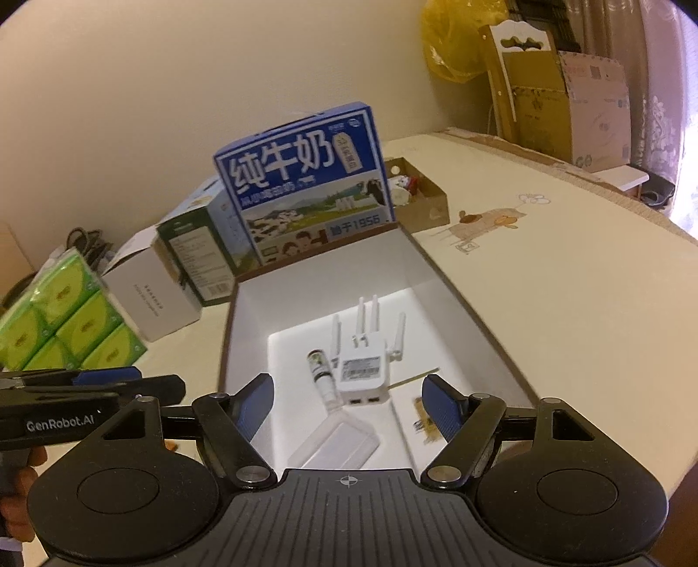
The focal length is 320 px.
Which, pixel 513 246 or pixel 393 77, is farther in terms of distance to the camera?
pixel 393 77

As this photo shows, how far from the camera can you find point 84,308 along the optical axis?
1.489 feet

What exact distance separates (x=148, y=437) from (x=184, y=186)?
1.25 m

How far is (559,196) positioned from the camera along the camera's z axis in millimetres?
612

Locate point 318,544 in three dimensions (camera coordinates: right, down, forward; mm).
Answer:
(-5, 37, 40)

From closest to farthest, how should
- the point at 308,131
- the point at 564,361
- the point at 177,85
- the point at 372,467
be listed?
the point at 372,467 < the point at 564,361 < the point at 308,131 < the point at 177,85

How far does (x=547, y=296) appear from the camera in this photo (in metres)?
0.41

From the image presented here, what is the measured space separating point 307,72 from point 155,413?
1261 millimetres

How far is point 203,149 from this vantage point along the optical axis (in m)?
1.02

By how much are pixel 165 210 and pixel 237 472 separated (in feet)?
4.28

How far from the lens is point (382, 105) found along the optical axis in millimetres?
1120

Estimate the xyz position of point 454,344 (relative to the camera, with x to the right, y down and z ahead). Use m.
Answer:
(0.120, 0.048, 0.355)

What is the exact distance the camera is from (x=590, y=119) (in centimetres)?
66.6

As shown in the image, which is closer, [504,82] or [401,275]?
[401,275]

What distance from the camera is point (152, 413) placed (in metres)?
0.07

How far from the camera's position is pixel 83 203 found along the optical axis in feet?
3.09

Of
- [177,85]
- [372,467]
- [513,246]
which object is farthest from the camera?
[177,85]

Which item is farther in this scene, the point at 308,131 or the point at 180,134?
the point at 180,134

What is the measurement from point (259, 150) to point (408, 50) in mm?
1061

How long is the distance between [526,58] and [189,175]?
123.8cm

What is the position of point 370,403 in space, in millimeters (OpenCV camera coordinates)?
(25, 115, 360)

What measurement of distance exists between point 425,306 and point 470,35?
105.6 centimetres

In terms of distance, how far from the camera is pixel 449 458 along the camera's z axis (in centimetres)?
6.3
